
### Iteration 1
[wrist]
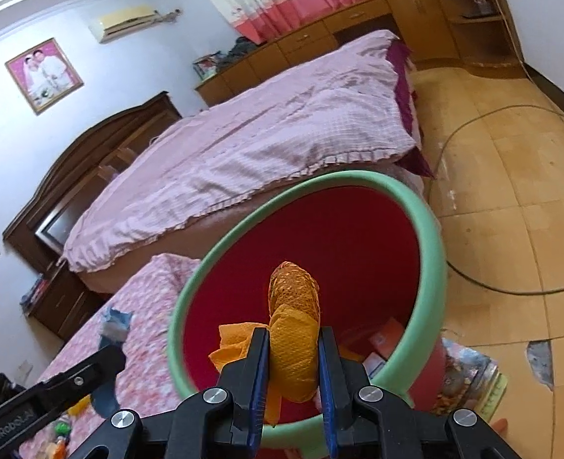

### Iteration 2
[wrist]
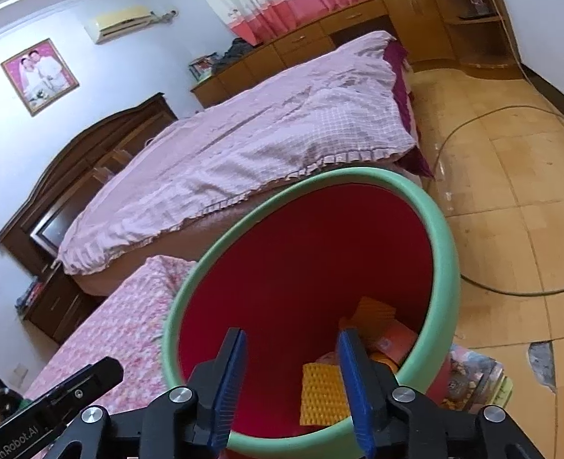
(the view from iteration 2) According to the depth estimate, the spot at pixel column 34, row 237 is 1.58 m from the camera.
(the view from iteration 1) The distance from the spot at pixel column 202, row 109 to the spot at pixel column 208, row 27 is 1.06 m.
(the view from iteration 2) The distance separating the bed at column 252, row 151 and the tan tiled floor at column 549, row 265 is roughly 0.87 m.
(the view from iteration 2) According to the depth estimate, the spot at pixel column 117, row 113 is 2.33 m from the camera.
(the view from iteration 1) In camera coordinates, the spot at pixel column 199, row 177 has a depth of 0.91 m.
